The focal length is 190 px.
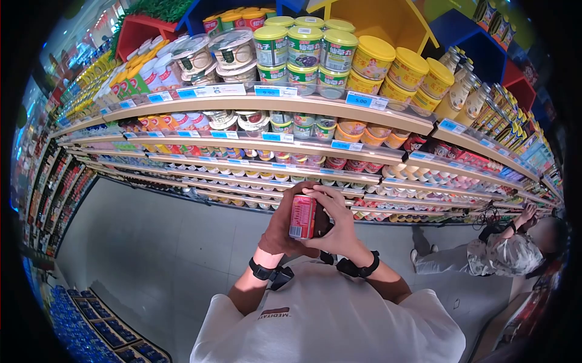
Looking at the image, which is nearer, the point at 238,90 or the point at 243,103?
the point at 238,90

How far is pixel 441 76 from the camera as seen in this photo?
26.4cm

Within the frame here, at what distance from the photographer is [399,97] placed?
338 mm

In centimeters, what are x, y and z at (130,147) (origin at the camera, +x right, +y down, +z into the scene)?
(-90.3, -18.2, 71.6)

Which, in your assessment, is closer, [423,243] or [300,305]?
[300,305]

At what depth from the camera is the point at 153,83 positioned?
33.6 cm

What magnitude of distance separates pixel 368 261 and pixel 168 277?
5.452ft

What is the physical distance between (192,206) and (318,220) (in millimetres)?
1678

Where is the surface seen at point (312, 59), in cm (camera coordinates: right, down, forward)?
(3.4, -23.3, 30.4)

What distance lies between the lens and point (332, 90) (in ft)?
1.178

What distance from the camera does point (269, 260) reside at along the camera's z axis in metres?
0.389

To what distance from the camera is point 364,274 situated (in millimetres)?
380

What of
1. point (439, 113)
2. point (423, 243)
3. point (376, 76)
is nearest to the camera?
point (376, 76)

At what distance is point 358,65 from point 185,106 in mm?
484

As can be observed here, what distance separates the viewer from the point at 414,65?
266 mm

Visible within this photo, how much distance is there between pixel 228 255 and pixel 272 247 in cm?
131.9

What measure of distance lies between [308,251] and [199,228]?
1494mm

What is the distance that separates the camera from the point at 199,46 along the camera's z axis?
0.282m

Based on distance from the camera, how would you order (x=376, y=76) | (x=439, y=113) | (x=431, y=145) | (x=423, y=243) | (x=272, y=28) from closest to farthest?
1. (x=272, y=28)
2. (x=376, y=76)
3. (x=439, y=113)
4. (x=431, y=145)
5. (x=423, y=243)

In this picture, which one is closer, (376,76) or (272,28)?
(272,28)

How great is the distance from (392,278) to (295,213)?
30.5 centimetres

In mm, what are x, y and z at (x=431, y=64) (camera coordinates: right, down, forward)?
(301, -255, 262)

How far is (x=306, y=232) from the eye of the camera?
0.359m
